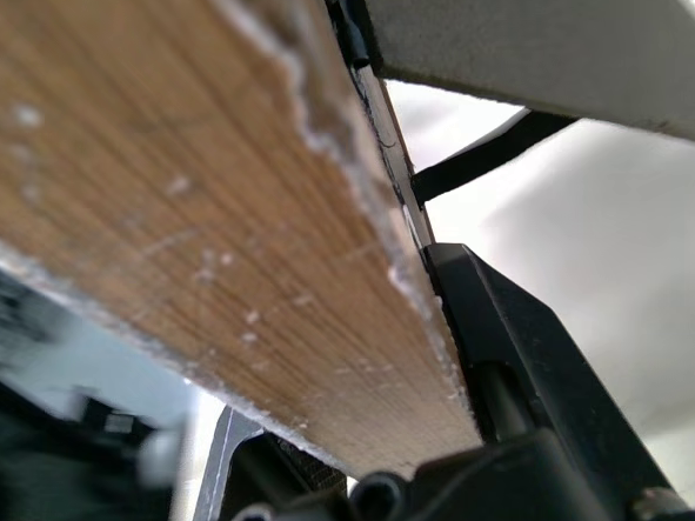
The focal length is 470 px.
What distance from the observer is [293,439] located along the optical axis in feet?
0.241

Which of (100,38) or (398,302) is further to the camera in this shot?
(398,302)

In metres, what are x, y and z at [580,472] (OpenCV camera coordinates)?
(0.032, 0.029, 0.063)

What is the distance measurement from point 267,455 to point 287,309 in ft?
0.094

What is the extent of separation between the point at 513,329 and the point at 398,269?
0.021 metres

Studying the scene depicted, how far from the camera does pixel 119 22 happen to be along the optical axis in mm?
39

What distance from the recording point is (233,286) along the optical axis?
0.193 ft

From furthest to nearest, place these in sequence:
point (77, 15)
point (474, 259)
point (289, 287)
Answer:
point (474, 259)
point (289, 287)
point (77, 15)

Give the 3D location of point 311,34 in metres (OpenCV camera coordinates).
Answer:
(-0.003, -0.021, 0.042)

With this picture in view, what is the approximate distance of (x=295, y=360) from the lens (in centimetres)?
6.9

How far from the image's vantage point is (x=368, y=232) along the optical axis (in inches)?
2.28

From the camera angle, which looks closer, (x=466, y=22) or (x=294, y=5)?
(x=294, y=5)

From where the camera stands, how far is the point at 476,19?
0.211ft

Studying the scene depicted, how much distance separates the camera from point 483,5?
6.5 centimetres

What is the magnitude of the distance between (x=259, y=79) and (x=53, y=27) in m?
0.018

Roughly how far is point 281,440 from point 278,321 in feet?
0.080

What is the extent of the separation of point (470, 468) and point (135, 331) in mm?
47

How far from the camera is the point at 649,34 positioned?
8.2 cm

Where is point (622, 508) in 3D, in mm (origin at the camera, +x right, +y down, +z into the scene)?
(36, 33, 61)

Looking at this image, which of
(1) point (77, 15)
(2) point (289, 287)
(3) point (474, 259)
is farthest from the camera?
(3) point (474, 259)

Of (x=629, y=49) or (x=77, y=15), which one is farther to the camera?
(x=629, y=49)

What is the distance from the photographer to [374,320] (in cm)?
6.7

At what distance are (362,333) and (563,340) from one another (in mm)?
31
